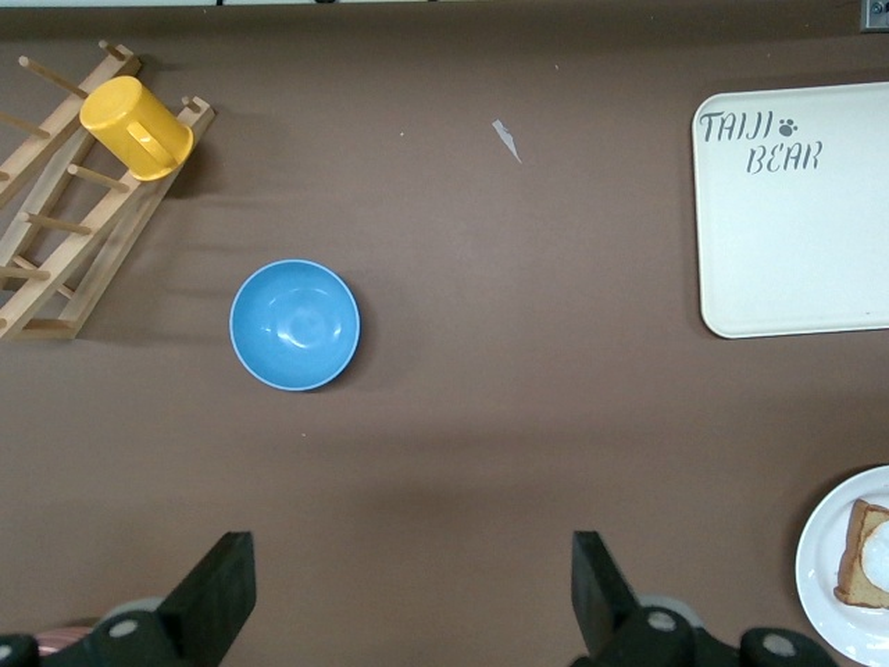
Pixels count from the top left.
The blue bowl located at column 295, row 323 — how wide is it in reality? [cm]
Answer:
13.3
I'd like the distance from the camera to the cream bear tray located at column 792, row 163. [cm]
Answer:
57.6
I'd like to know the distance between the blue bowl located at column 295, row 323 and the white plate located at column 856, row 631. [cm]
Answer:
68.9
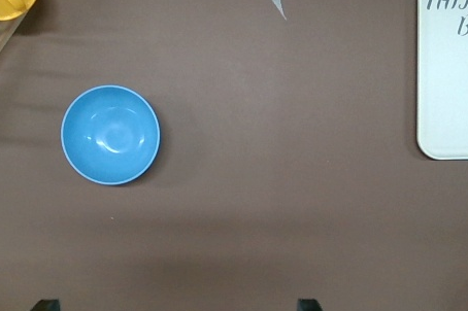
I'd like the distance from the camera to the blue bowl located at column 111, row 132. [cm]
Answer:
57.4
